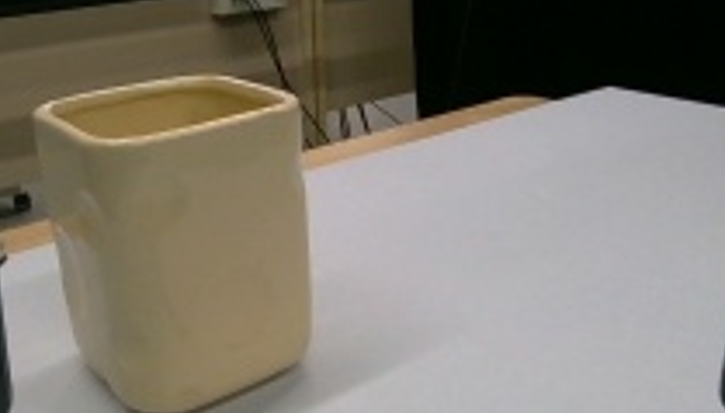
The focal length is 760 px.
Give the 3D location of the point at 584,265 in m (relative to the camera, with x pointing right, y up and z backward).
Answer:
(0.110, -0.030, -0.391)

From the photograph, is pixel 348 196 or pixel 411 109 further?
pixel 411 109

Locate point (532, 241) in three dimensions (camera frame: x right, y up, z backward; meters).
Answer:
(0.091, -0.019, -0.419)

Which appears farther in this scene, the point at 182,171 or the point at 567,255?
the point at 567,255

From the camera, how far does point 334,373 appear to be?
303mm

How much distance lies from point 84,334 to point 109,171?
0.291ft

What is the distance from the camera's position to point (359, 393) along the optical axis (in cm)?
28.9

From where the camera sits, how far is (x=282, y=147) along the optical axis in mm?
264

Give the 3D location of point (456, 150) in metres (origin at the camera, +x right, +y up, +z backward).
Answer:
(0.068, 0.041, -0.573)

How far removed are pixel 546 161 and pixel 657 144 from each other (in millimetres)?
90

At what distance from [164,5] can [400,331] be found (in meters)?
1.33

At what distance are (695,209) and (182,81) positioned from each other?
307 mm

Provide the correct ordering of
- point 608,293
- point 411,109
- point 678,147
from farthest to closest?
1. point 411,109
2. point 678,147
3. point 608,293

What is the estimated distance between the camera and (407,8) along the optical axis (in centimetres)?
191.9

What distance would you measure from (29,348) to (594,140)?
0.43 m

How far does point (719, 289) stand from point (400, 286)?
14.6 centimetres

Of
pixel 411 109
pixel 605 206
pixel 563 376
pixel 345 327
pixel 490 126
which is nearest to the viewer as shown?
pixel 563 376

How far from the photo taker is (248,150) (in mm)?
254

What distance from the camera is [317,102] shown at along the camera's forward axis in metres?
1.82

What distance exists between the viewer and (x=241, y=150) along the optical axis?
252 mm

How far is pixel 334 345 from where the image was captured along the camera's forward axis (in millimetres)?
323

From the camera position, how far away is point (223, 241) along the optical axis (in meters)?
0.26

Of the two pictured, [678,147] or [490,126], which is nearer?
[678,147]
